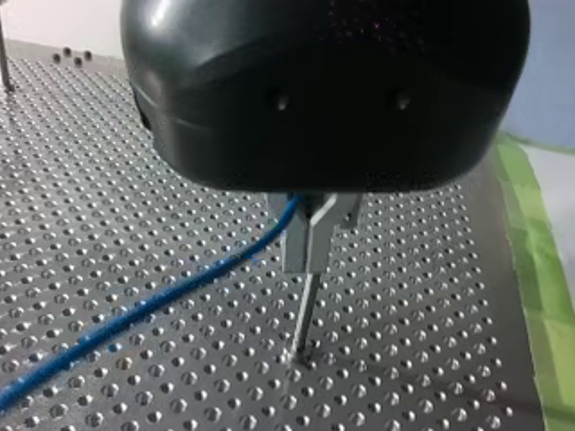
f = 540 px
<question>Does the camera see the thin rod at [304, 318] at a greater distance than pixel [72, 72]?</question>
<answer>no</answer>
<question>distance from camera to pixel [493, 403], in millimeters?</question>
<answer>337 mm</answer>
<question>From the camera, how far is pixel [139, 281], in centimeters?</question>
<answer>38.2 cm</answer>
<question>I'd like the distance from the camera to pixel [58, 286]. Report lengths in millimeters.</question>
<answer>369 mm</answer>
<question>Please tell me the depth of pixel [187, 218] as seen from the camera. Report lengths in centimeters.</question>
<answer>45.6 cm</answer>
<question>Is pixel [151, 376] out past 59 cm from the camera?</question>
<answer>no</answer>
